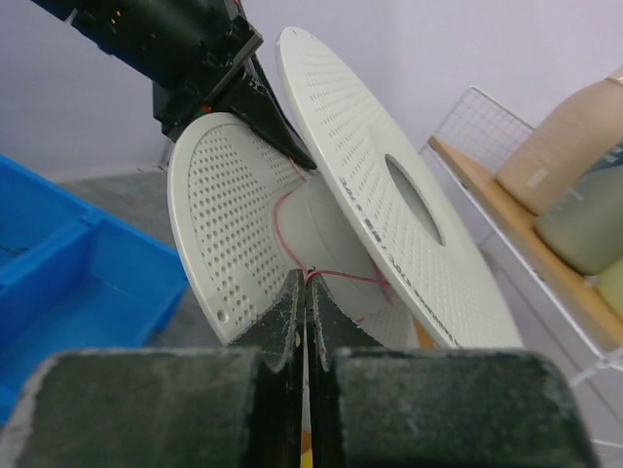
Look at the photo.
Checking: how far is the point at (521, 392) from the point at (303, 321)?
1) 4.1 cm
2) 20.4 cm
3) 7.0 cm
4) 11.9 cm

3

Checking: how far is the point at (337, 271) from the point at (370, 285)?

2.0 cm

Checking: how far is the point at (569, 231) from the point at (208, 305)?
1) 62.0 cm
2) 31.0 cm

2

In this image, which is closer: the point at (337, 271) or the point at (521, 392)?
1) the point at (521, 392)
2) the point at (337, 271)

1

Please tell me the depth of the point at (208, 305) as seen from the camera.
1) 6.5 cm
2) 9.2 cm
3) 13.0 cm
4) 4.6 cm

3

